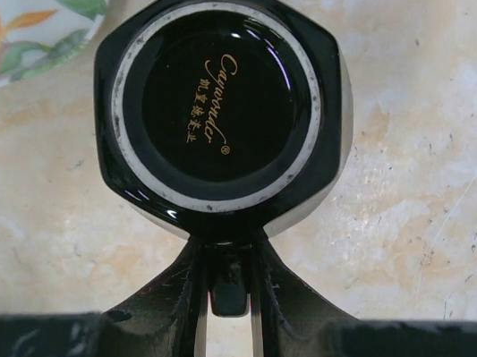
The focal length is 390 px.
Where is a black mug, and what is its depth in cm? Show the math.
Pixel: (225, 108)
Endpoints: (146, 217), (289, 8)
Apparent span = √((289 − 146)² + (217 − 8)²) = 253 px
Physical span ≈ 5.7 cm
Depth = focal length × physical span / apparent span = 390 × 5.7 / 253 = 8.8 cm
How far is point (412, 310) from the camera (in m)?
0.223
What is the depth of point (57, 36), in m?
0.202
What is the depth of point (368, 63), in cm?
19.9
